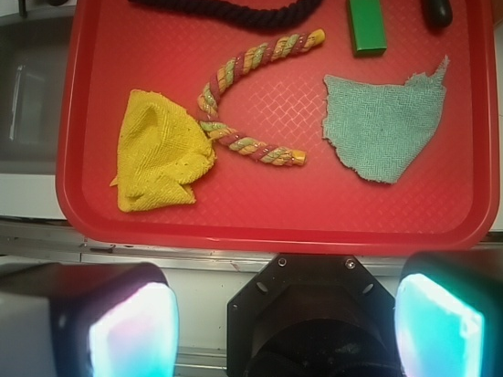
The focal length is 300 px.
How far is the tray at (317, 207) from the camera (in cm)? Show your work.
Physical size ≈ 42.7 cm
Edges: (64, 98), (495, 101)
Size in the image = sqrt((495 - 64)^2 + (101 - 98)^2) = 431 px
Distance = focal length * physical size / size in the image = 300 * 42.7 / 431 = 29.7 cm
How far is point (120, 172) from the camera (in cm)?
27.7
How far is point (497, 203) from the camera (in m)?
0.278
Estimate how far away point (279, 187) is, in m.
0.290
